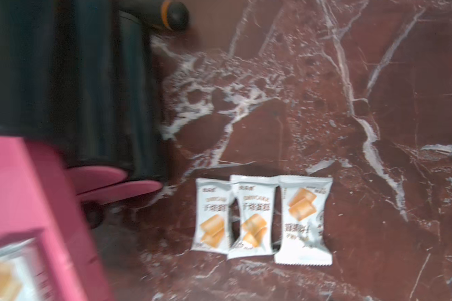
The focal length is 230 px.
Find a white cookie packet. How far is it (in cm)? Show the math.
Location: (212, 236)
Edges: (196, 214), (229, 217)
Apparent span = sqrt((229 - 196)^2 + (217 - 214)^2) = 33 px
Real span: about 3.7 cm
Depth = focal length * real span / apparent span = 230 * 3.7 / 33 = 25.8 cm
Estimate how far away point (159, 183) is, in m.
0.261
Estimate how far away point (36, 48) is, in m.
0.144
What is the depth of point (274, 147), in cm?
27.5
